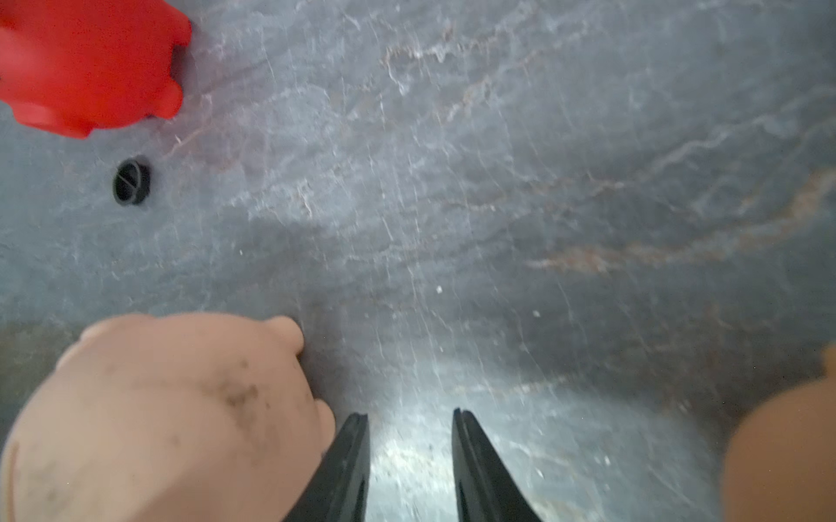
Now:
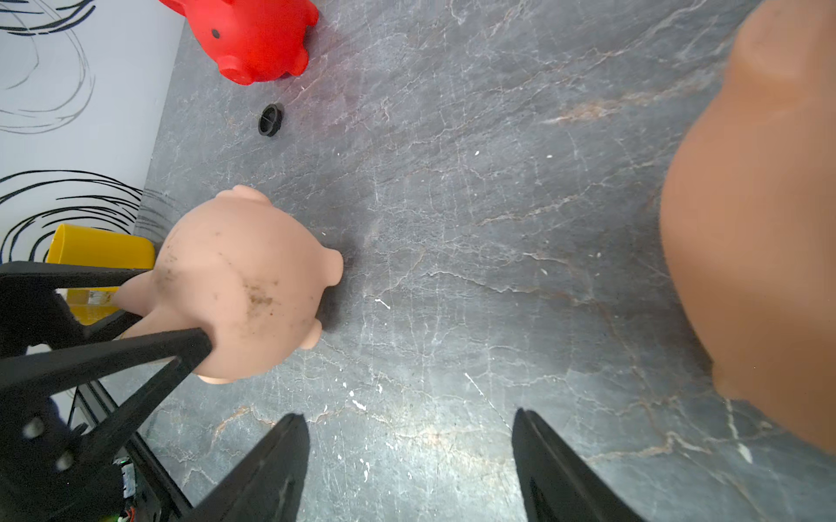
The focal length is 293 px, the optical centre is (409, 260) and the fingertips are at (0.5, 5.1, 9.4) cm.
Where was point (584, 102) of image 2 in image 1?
[578, 246]
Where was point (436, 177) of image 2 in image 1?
[384, 313]
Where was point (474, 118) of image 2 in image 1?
[432, 238]
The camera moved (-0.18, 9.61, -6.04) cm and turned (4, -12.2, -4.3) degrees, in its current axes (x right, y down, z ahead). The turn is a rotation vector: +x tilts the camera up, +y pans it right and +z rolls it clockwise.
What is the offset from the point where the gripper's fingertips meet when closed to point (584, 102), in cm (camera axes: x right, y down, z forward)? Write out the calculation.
In image 1: (578, 246)
Lens distortion: small
Without the rotation = (578, 246) rotated by (-4, 12.2, 4.3) degrees = (674, 283)
Disparity in y = 283 - 102 = 181 px
Pixels from centre = 283 - 260 = 23 px
Depth = (focal length · move down - pixels from centre · move ahead) / disparity = (293 · 9.61 - 23 · (-6.04)) / 181 = (2815.73 - (-138.92)) / 181 = 2954.65 / 181 = 16.3 cm
Right of the camera ≈ 9.8 cm
Down from the camera ≈ -8.2 cm
Offset = (right, down, depth) - fingertips = (9.8, -8.2, 16.3) - (0.5, 5.1, 9.4) = (9.3, -13.3, 6.9) cm
Would closing now pinch that exact spot? no
